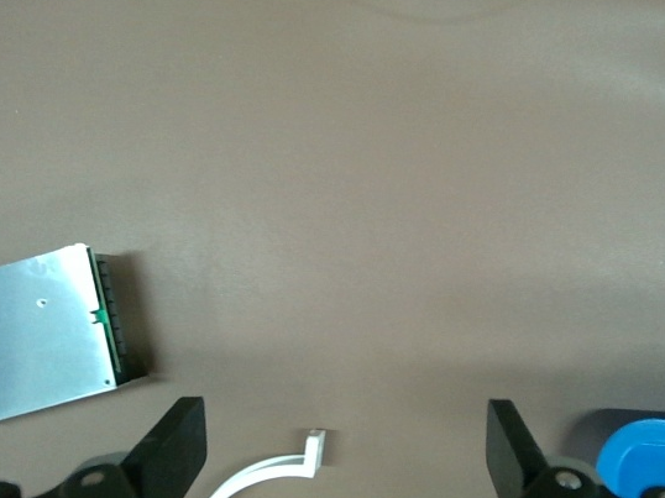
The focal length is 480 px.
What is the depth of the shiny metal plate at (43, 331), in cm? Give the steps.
Real size ≈ 9.8 cm
Opposite edges: (16, 262), (52, 405)
Apparent size = √((52 − 16)² + (405 − 262)²) = 147 px
Depth = focal length × real size ÷ apparent size = 480 × 9.8 ÷ 147 = 32.0 cm
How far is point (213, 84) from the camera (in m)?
0.36
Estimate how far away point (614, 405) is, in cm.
32.7
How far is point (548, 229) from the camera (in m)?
0.34
